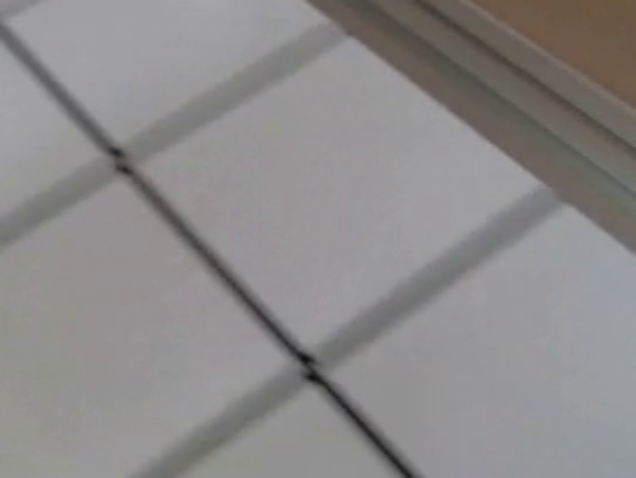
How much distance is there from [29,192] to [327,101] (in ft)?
0.342

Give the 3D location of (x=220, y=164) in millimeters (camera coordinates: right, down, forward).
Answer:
(-32, -24, 300)

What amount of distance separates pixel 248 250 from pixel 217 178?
3.1 centimetres

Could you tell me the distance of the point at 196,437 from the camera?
24.3 centimetres

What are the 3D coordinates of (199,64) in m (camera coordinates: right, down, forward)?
(-0.043, -0.062, 0.329)

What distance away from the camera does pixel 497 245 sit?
27.7 cm

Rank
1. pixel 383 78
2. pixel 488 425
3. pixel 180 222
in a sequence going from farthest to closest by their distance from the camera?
1. pixel 383 78
2. pixel 180 222
3. pixel 488 425

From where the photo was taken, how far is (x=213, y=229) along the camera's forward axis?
284mm

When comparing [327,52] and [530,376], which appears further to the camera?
[327,52]

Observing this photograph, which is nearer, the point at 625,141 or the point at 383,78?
the point at 625,141

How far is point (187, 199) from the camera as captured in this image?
29.2 cm

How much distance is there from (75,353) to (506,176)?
0.141 m

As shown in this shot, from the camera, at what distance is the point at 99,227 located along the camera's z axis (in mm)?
286

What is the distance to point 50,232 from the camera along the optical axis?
0.286 m

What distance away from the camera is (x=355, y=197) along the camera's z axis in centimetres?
29.0

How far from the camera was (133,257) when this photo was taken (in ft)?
0.914

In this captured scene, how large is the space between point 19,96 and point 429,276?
6.32 inches

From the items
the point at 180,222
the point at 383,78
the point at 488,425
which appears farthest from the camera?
the point at 383,78

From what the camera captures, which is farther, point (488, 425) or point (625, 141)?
point (625, 141)

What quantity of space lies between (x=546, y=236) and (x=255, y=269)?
85mm

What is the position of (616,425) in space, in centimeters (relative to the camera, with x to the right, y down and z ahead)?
(7.4, 4.7, 24.3)

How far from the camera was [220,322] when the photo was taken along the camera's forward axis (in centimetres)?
26.4

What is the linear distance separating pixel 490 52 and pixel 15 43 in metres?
0.173
